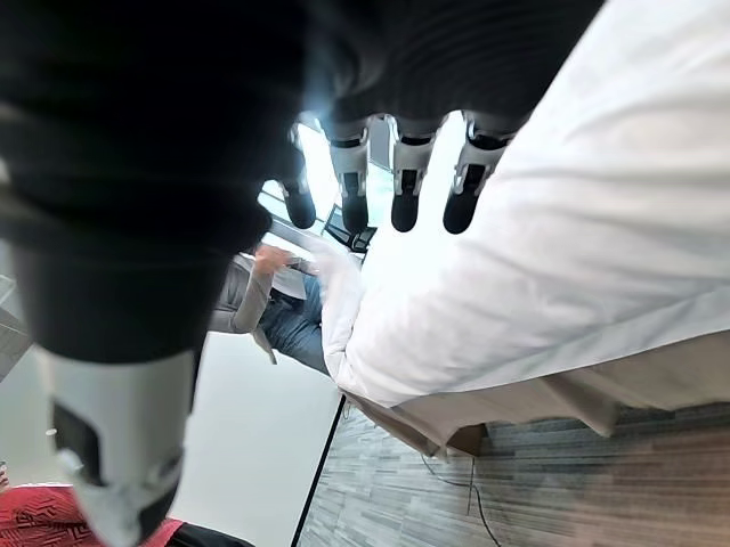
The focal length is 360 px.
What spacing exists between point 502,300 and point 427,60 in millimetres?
347

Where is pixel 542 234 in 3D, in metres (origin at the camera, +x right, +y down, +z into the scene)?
(0.171, -0.050, 0.317)

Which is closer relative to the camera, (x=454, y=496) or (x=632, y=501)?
(x=632, y=501)

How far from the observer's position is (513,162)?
13.99 inches

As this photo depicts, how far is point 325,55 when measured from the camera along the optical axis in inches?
2.40

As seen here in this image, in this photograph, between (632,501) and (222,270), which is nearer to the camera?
(222,270)

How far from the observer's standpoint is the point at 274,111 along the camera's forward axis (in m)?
0.060

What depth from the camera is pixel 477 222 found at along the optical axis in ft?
1.314

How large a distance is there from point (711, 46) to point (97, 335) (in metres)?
0.320

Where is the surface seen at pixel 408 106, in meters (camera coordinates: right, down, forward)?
(0.014, -0.042, 0.083)

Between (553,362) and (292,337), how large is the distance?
36.20 inches

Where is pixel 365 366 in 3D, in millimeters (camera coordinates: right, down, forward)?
(36, 152, 722)

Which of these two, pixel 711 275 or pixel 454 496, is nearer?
pixel 711 275

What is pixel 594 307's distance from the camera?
1.041 feet

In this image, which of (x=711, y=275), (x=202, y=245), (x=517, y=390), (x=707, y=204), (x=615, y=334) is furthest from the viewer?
(x=517, y=390)

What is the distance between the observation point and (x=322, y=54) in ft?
0.198

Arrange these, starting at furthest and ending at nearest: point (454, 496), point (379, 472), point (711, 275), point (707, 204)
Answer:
point (379, 472) > point (454, 496) > point (711, 275) > point (707, 204)

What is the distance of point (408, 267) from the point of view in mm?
581

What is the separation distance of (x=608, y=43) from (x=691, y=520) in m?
0.709

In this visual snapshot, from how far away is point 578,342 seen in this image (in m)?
0.377

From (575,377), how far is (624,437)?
41.3 cm

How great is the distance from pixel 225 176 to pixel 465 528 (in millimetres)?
1262

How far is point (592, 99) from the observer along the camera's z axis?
27.6 centimetres
